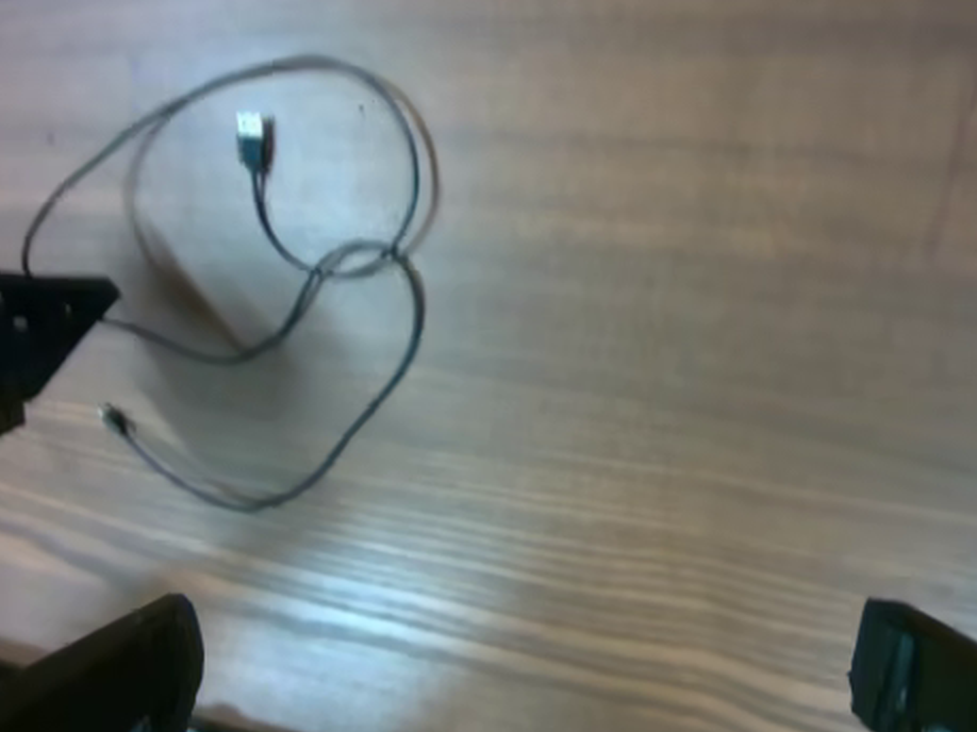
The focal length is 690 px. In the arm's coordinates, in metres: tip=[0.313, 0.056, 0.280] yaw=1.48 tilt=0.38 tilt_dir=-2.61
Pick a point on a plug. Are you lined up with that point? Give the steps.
Plug: pixel (254, 124)
Where the gripper would land: (664, 382)
Error right in the image ≈ -0.250 m
Error up in the image ≈ 0.151 m
Image right, in the arm's axes = (cos(yaw), sin(yaw)) = (cos(1.48), sin(1.48)) = (0.091, 0.996)
Image up, in the arm's axes = (-sin(yaw), cos(yaw)) = (-0.996, 0.091)
Move = error right * image right + error up * image up = -0.250 * (0.091, 0.996) + 0.151 * (-0.996, 0.091) = (-0.173, -0.235) m
New position = tip + move = (0.313, 0.056) + (-0.173, -0.235) = (0.140, -0.179) m
Distance to move = sqrt((-0.173)^2 + (-0.235)^2) = 0.292 m
Lined up (within 0.02 m)? 0.292 >= 0.02, so no
